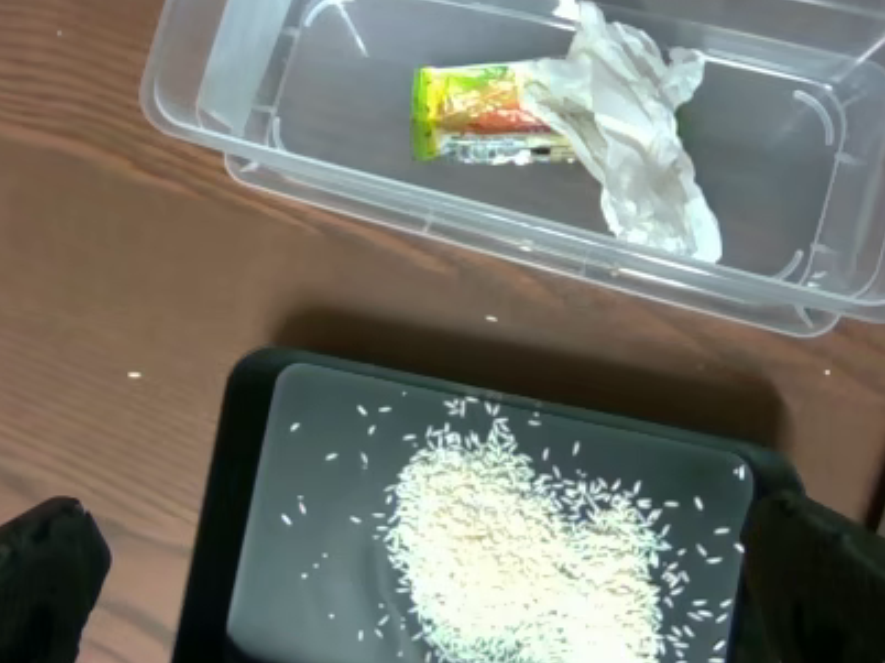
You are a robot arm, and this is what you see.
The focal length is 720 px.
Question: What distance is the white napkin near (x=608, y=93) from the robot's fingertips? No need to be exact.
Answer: Something like 27 cm.

